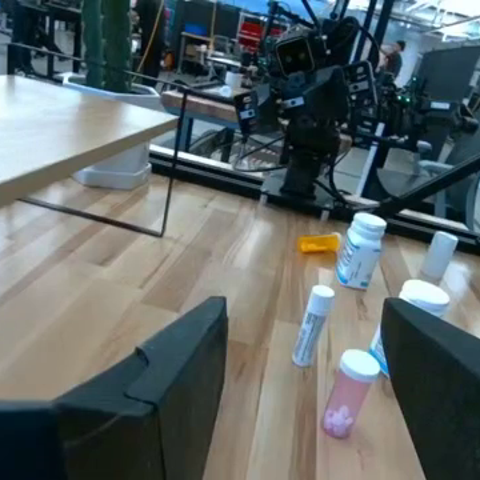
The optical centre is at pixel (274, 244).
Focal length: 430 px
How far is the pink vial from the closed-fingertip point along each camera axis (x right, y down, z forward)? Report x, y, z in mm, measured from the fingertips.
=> (45, 65, 173)
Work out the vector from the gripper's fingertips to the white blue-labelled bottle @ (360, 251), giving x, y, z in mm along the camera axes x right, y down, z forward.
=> (92, -10, 400)
